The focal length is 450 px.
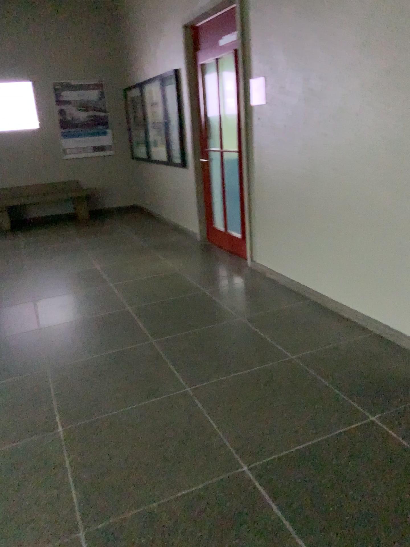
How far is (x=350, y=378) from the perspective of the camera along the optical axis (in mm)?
2480

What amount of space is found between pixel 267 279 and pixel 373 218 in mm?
1410

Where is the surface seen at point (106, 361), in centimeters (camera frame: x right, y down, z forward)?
(-62, 60, 288)

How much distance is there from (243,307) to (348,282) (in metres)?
0.82

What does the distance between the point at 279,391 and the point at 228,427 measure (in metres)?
0.40

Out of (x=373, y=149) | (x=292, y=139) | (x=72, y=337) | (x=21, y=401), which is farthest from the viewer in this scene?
(x=292, y=139)

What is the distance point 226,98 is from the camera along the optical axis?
4453 millimetres

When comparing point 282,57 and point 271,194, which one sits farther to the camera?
point 271,194

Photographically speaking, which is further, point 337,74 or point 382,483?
point 337,74

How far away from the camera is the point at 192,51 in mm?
4949

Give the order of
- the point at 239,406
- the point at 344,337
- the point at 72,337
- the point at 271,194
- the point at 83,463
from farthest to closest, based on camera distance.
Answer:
the point at 271,194, the point at 72,337, the point at 344,337, the point at 239,406, the point at 83,463

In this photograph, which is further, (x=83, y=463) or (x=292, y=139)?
(x=292, y=139)

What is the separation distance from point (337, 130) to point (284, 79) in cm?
74

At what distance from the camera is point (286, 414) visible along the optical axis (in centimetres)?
223

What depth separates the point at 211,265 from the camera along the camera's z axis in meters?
4.63

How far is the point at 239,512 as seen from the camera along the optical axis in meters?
1.69

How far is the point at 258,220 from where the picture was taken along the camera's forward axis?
421 cm

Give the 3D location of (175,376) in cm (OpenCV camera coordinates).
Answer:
(-17, 64, 266)

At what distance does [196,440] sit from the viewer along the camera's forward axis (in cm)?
210

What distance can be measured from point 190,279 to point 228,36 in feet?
7.47

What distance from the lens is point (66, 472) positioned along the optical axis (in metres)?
1.97

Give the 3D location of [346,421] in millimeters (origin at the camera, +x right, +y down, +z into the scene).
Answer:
(673, 728, 2139)

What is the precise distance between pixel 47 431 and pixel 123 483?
1.94 feet
